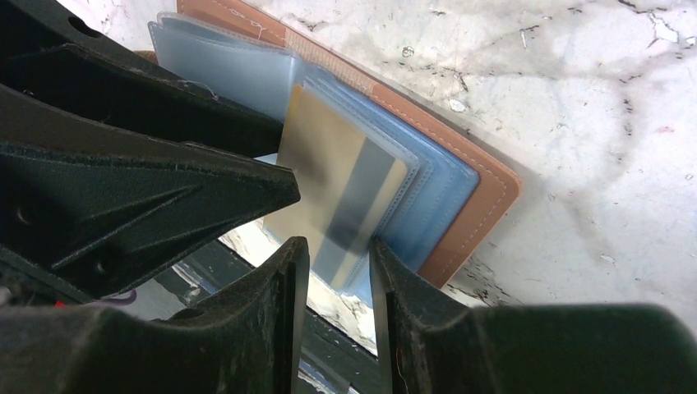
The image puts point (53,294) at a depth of 11.4 centimetres.
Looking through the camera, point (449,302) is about 8.0 centimetres away.
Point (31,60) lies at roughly 11.0 centimetres from the camera.
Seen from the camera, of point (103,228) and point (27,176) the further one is point (103,228).
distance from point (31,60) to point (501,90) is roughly 14.4 centimetres
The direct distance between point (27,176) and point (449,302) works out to 10.9 centimetres.
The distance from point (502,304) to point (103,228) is 14.3 centimetres.
